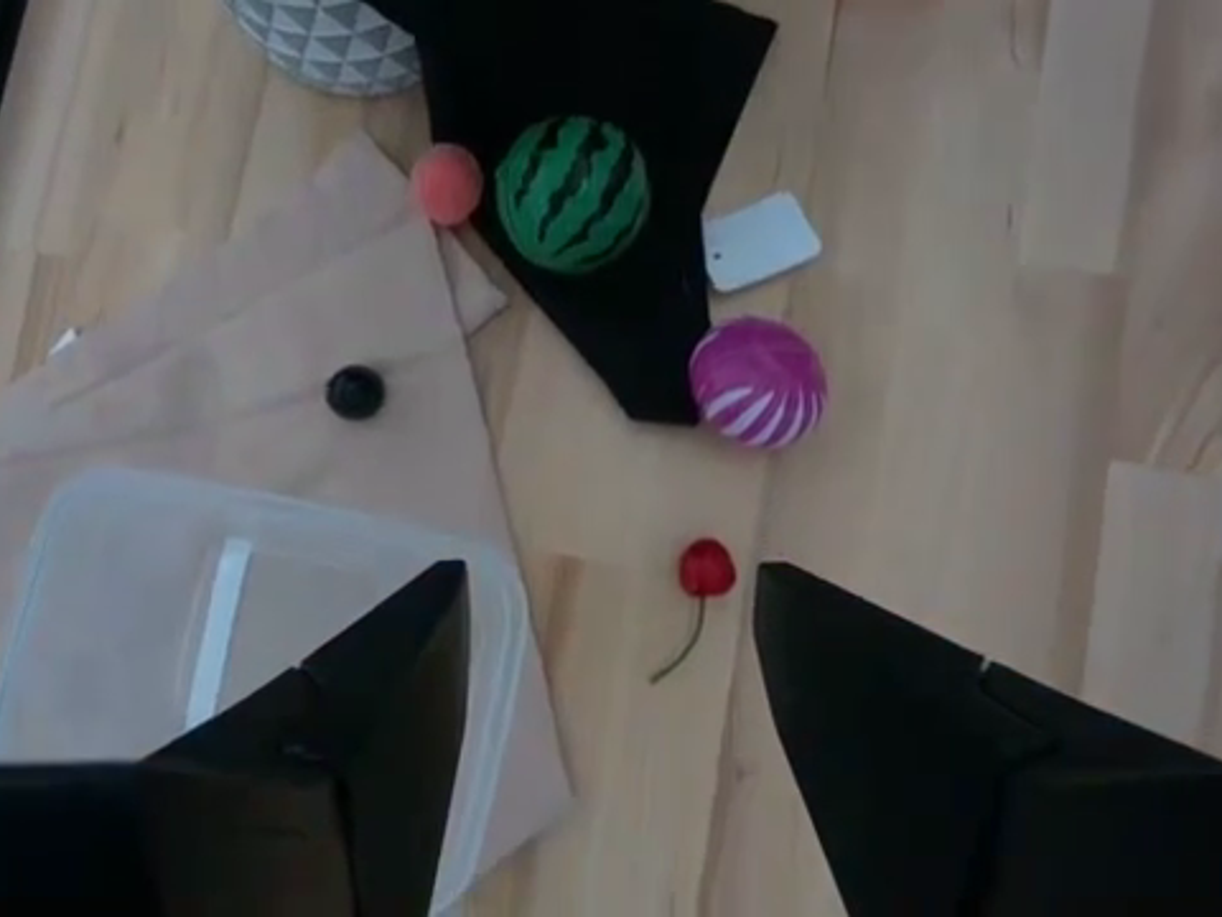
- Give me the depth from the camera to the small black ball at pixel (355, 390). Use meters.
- 0.35 meters or so.
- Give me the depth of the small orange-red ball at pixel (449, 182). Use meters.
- 0.34 meters or so.
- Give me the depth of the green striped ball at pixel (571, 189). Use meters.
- 0.31 meters or so.
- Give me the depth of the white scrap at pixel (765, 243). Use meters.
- 0.36 meters or so.
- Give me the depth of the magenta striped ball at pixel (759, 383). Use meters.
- 0.31 meters or so.
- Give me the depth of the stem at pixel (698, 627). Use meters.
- 0.34 meters or so.
